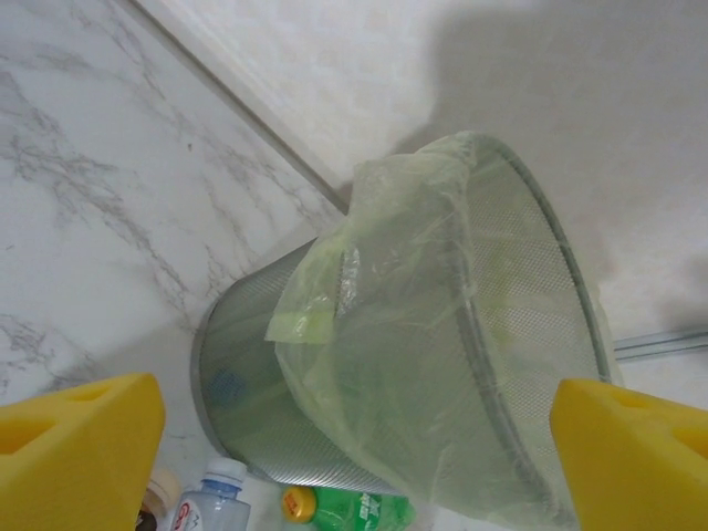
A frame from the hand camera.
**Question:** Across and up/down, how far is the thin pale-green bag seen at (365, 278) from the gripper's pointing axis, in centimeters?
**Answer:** 0.3 cm right and 4.0 cm down

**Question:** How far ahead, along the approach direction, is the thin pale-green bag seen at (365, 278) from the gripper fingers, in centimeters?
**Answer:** 11.7 cm

